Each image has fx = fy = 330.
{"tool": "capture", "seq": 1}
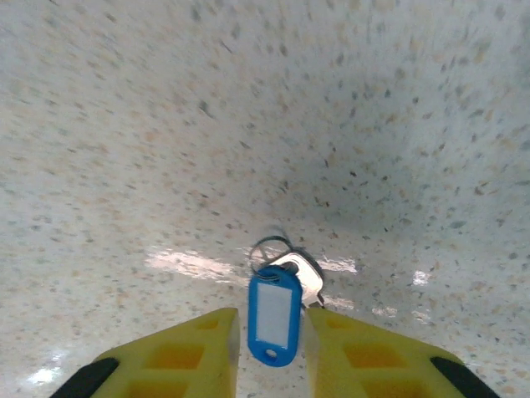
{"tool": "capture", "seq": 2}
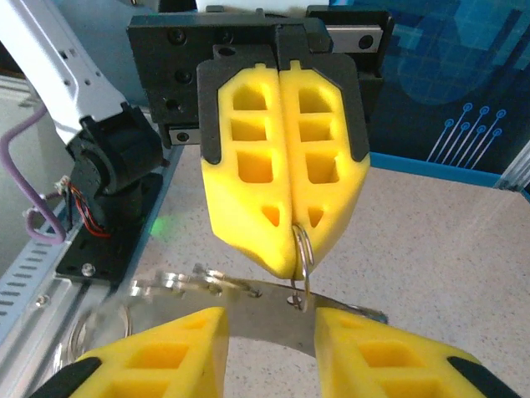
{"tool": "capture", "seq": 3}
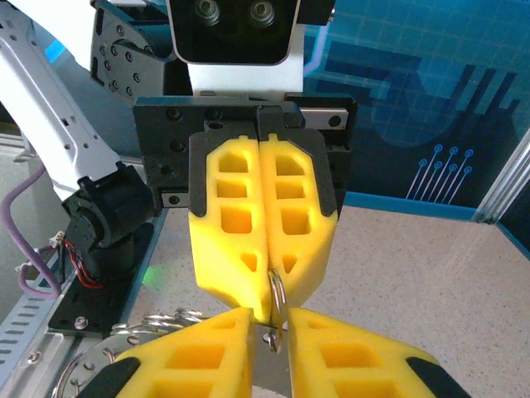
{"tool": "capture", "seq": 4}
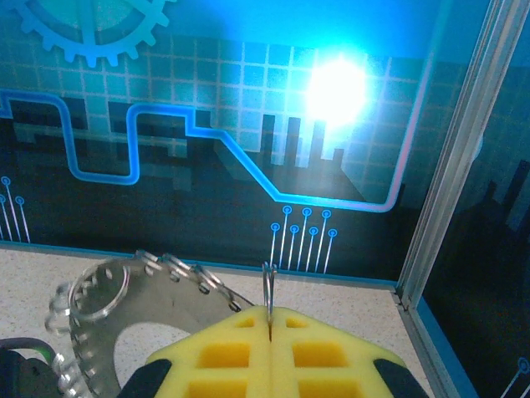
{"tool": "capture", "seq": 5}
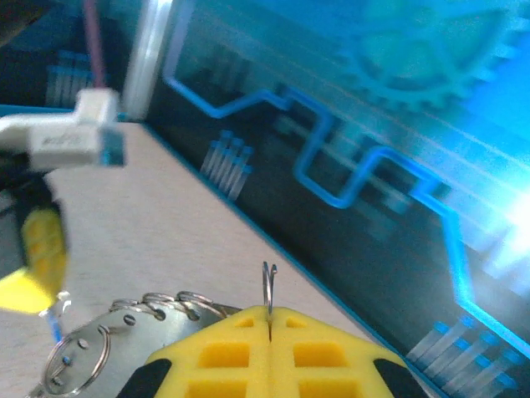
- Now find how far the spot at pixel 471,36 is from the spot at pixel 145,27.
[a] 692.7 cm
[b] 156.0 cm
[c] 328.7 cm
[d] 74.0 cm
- d
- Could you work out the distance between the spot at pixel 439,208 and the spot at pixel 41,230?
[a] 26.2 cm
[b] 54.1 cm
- b
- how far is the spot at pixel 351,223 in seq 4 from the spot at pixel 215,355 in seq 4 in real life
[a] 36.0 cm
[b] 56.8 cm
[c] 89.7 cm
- b
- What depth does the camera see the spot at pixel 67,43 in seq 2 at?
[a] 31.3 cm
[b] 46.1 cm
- a
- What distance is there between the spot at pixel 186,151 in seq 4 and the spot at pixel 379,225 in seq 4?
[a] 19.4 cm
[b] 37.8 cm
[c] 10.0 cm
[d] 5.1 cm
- b
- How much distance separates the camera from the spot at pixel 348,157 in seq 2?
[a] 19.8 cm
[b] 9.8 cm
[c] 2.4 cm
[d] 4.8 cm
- b
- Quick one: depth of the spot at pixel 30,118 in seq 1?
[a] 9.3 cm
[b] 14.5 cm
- b
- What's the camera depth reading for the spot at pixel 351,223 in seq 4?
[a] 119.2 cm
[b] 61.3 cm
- b
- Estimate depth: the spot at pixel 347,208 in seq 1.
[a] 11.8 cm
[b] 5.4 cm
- a
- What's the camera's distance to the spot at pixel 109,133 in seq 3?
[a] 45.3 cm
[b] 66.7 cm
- b
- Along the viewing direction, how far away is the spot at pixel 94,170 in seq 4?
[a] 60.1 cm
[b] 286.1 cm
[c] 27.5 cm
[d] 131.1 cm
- a
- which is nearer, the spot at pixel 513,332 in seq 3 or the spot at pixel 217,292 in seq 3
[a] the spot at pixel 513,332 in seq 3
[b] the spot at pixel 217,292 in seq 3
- b
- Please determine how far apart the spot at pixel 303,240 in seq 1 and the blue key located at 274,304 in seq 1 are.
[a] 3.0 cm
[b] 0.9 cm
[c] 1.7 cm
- a
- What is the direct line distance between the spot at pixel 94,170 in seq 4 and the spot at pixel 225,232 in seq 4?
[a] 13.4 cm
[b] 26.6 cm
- b
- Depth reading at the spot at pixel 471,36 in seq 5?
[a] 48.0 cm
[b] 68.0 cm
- a
